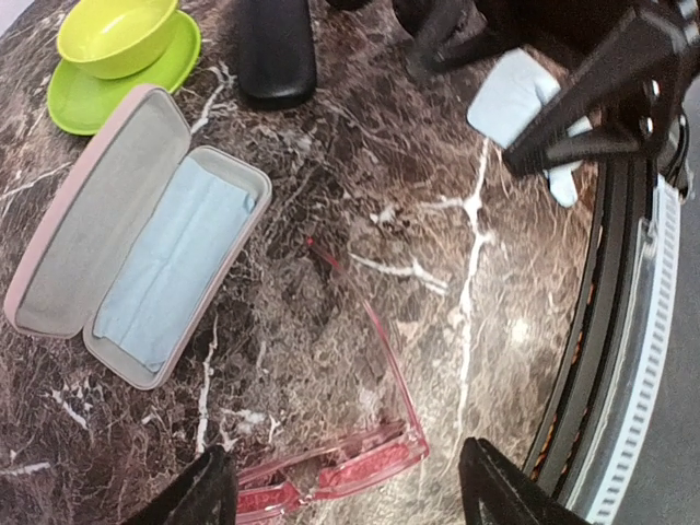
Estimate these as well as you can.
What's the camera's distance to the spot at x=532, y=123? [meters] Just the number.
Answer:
0.112
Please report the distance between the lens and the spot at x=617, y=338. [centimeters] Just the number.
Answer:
25.1
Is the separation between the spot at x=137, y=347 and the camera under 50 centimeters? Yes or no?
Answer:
yes
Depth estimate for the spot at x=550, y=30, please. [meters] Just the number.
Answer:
0.144
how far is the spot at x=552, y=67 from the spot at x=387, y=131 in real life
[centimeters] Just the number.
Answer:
21.9
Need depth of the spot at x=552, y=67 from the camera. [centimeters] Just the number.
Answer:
31.4
